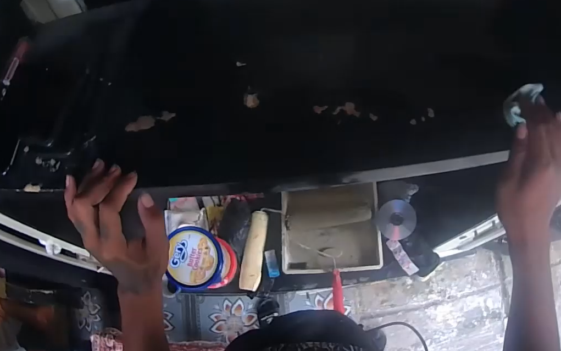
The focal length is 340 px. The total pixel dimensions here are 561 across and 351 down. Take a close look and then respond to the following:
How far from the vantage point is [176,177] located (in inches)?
39.72

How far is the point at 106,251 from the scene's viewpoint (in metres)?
0.290

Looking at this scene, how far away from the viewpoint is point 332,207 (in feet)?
3.319

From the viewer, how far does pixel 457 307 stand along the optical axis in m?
1.373

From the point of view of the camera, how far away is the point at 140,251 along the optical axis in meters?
0.312

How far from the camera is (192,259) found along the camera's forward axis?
2.402 feet

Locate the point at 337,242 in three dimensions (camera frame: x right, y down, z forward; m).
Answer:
(0.164, 0.199, 0.979)

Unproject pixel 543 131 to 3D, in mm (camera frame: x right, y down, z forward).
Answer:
(261, -34, 261)

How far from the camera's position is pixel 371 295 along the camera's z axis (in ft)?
4.730

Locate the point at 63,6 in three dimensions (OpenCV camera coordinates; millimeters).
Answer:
(-449, -312, 514)

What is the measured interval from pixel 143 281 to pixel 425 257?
2.786 feet

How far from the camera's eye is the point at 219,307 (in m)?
1.469

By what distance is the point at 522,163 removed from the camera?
0.273 meters
